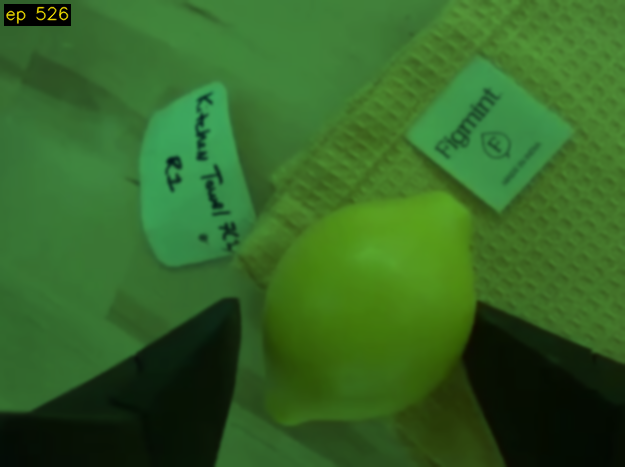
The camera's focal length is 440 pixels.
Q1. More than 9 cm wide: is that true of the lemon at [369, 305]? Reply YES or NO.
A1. NO

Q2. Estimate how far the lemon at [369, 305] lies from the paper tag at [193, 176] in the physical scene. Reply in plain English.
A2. My estimate is 6.7 cm.

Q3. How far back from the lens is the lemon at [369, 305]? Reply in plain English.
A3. I'd estimate 8.4 cm.

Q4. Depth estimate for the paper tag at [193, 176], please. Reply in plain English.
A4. Close to 12.4 cm.

